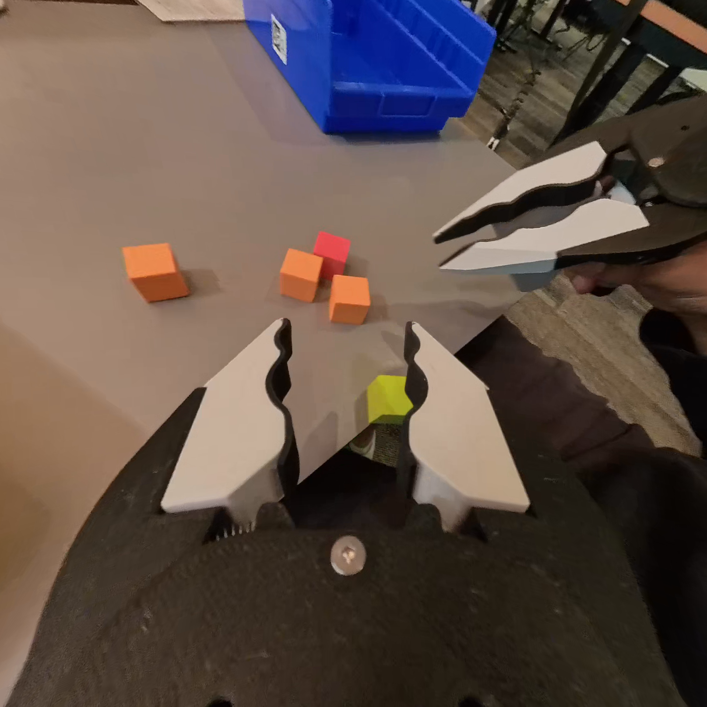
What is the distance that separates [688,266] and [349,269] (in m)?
0.22

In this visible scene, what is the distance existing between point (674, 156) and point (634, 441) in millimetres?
241

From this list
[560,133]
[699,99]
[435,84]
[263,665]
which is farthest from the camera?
[560,133]

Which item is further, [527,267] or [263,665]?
[527,267]

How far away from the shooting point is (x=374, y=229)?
0.952ft

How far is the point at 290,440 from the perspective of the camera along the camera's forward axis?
2.99 inches

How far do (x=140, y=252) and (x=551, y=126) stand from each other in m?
3.23

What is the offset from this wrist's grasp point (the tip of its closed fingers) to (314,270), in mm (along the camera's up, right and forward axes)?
(46, -28, 63)

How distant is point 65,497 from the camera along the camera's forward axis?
144mm

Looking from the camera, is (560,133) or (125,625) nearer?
(125,625)

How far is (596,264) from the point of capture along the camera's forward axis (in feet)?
0.64

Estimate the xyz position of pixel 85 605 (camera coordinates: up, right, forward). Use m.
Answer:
(-0.040, -0.043, 0.047)

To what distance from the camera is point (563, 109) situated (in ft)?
8.48

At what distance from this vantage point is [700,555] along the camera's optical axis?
0.15 meters

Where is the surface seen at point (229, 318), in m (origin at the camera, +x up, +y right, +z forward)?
(0.025, -0.087, 0.209)

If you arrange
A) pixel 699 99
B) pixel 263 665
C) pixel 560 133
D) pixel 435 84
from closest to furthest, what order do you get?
pixel 263 665 < pixel 699 99 < pixel 435 84 < pixel 560 133

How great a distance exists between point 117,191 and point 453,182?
34.7cm

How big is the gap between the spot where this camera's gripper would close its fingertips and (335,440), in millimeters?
78

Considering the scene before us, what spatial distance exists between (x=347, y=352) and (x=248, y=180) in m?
0.20

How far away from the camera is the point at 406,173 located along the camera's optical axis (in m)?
0.35

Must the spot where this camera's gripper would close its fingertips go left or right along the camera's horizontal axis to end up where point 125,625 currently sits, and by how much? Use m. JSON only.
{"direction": "left", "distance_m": 0.033}

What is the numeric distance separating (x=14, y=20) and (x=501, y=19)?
4.33 meters

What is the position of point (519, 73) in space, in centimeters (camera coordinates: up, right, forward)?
(260.7, 154.8, 276.1)

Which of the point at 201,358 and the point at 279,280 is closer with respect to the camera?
the point at 201,358

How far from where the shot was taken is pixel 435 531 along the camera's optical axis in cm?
5.7

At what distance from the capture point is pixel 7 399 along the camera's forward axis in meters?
0.16

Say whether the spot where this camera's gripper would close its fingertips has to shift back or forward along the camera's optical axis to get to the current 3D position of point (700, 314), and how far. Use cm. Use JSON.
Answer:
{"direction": "forward", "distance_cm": 4.3}
